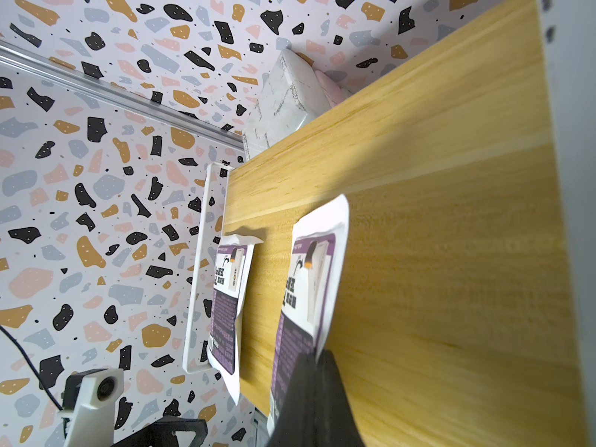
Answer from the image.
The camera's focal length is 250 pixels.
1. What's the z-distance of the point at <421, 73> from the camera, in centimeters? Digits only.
11.5
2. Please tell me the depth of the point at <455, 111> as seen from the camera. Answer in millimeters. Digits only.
99
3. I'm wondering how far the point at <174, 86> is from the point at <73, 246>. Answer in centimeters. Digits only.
40.6
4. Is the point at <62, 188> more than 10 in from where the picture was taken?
Yep
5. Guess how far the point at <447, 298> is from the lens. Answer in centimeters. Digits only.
9.3
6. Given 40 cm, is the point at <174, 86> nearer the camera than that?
Nope
